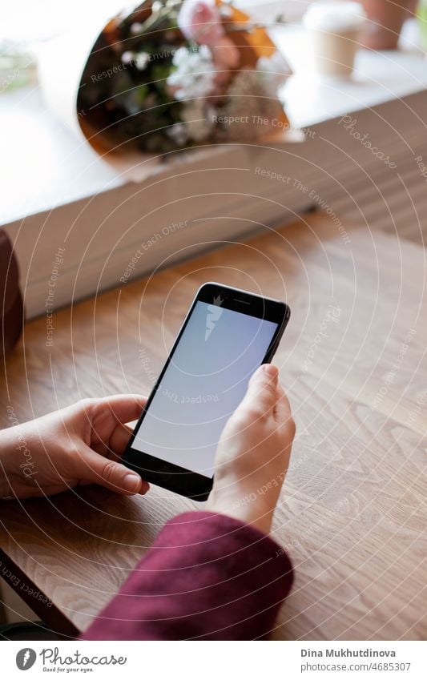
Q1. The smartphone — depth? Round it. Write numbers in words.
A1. Eighty-one centimetres

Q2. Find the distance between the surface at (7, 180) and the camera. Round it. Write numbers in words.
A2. One hundred eight centimetres

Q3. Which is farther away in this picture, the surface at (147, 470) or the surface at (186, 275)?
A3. The surface at (186, 275)

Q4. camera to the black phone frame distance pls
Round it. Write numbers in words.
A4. Seventy-nine centimetres

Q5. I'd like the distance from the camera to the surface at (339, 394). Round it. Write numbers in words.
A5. Ninety centimetres

